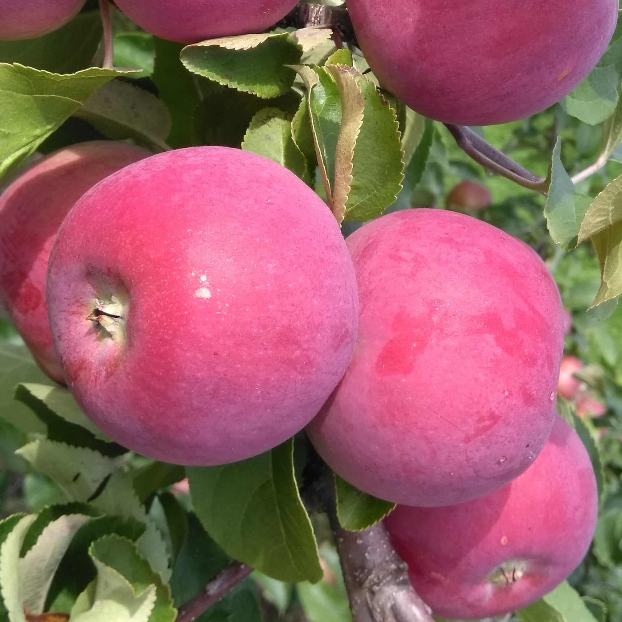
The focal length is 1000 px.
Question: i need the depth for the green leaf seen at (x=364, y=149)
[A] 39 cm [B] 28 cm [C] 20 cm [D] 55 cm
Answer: [B] 28 cm

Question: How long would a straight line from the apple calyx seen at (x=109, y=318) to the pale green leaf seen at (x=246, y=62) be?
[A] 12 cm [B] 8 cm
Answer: [B] 8 cm

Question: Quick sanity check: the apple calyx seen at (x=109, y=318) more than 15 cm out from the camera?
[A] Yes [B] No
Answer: [A] Yes

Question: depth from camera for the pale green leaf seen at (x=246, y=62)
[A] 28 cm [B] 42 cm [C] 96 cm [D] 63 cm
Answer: [A] 28 cm

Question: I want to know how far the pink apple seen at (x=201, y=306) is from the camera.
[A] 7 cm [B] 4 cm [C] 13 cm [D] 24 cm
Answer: [D] 24 cm

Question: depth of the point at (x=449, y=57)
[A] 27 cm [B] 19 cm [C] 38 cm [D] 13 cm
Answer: [A] 27 cm

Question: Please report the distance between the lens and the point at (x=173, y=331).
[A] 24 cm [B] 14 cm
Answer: [A] 24 cm

